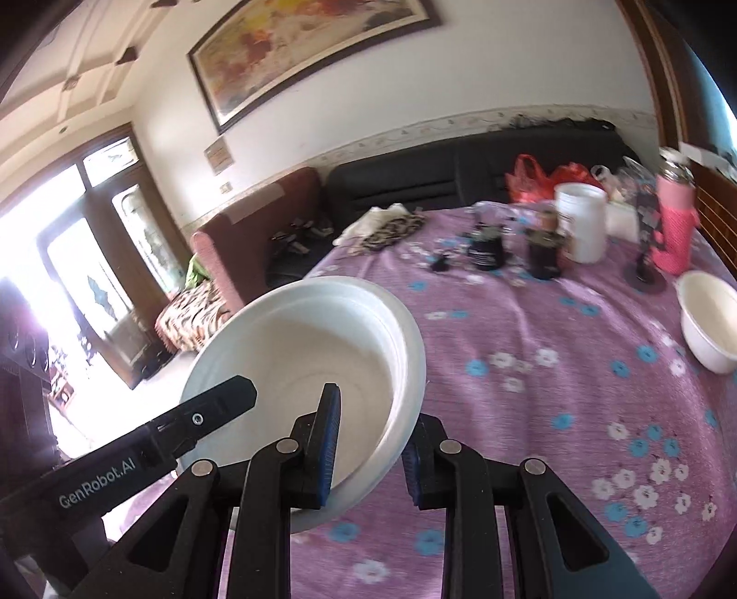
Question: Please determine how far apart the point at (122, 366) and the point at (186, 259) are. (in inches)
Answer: roughly 57.3 in

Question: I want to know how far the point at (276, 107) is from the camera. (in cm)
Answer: roughly 153.5 cm

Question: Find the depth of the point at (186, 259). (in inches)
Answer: roughly 111.6 in

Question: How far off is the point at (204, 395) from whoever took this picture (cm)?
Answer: roughly 11.3 cm

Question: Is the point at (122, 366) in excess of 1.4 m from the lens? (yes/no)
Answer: yes

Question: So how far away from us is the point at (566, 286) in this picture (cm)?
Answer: roughly 31.1 cm

